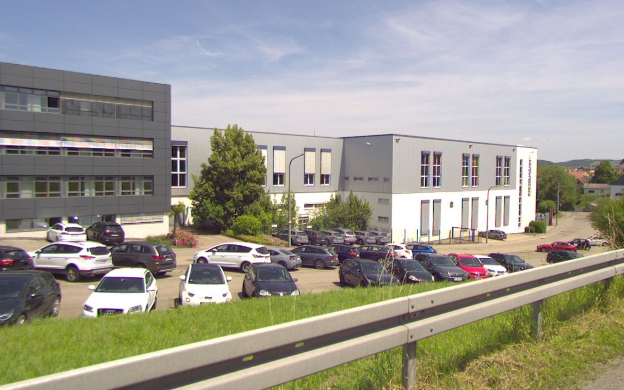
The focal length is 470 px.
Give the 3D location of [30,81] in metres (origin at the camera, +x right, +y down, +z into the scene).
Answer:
(-21.64, -8.45, 36.88)

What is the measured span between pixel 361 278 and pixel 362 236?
3174 centimetres

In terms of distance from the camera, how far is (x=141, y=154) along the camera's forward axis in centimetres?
4270

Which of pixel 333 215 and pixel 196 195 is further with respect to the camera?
pixel 333 215

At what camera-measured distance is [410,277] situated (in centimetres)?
2391

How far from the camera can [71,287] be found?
20303 millimetres

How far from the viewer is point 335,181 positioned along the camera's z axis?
233 feet

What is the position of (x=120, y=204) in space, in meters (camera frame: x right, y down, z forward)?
(-16.61, 0.78, 41.57)

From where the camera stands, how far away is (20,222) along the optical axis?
123ft

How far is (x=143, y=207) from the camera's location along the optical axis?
1687 inches

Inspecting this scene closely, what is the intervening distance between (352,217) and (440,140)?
21.9 m

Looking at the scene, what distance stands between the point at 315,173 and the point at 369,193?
27.5ft

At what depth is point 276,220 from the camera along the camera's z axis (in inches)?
2036

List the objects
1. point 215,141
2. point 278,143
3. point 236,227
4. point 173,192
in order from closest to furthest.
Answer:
point 236,227, point 215,141, point 173,192, point 278,143

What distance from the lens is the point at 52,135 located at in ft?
135

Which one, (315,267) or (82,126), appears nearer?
(315,267)

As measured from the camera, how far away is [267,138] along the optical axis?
62.8 meters

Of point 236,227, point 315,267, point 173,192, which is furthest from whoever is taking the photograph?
point 173,192

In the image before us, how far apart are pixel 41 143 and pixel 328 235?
90.4ft

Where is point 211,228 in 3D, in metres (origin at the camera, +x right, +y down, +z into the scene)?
(-10.90, 3.47, 51.76)

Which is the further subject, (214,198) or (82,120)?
(214,198)

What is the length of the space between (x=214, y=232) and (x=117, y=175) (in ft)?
40.9

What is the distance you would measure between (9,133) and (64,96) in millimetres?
4905
